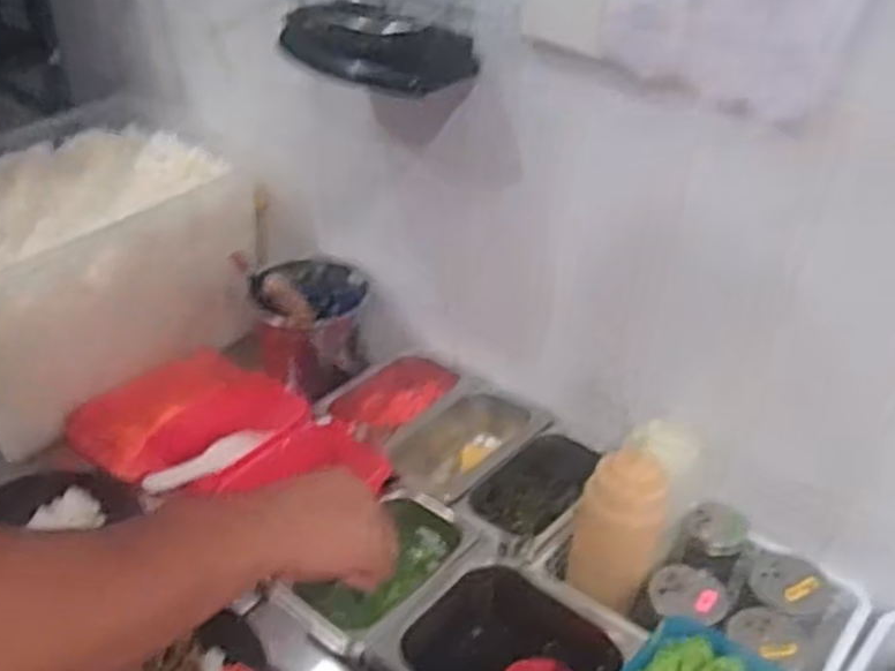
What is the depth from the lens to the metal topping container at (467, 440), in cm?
90.6
